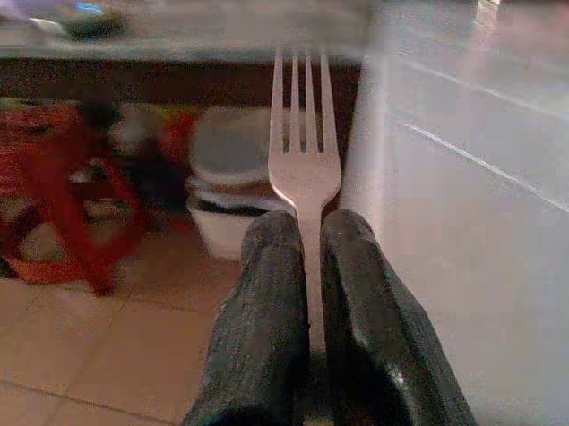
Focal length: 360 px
Input: I want the one farther from the camera, the spot at pixel (244, 291) or the spot at pixel (326, 158).
Output: The spot at pixel (326, 158)
Input: Say whether the spot at pixel (383, 275) is located less than 1 inch from the camera that shot this. Yes or no?
Output: No
Input: closest to cam between the spot at pixel (399, 55) and the spot at pixel (72, 380)?
Output: The spot at pixel (399, 55)
Input: Compute the depth of the spot at pixel (407, 139) in camera coordinates. (in inches)
Output: Approximately 10.8 inches
